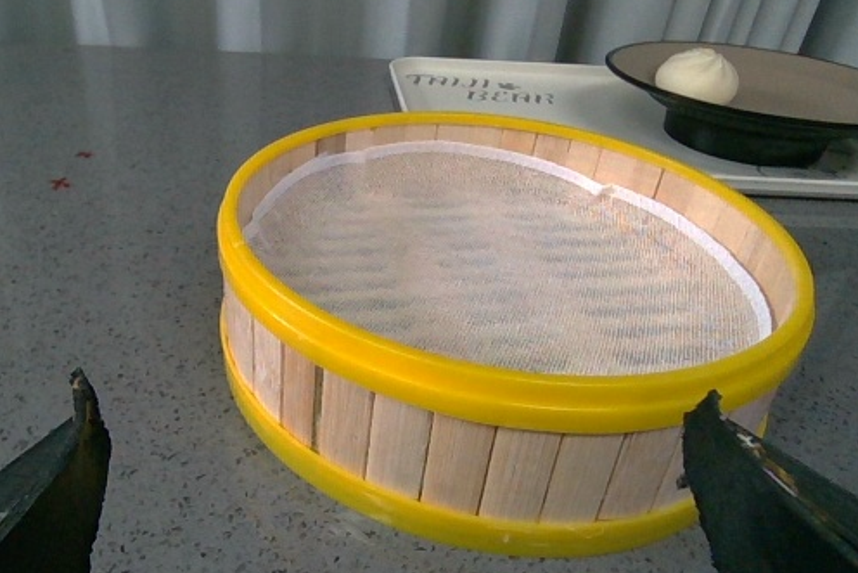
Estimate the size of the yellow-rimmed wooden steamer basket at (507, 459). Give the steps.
Actual size ~ 17.0 cm
Edge pixels: (226, 281), (776, 386)
Size in pixels = sqrt((776 - 226)**2 + (386 - 281)**2) = 560 px
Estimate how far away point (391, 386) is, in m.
0.188
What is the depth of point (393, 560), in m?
0.206
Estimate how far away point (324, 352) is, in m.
0.197
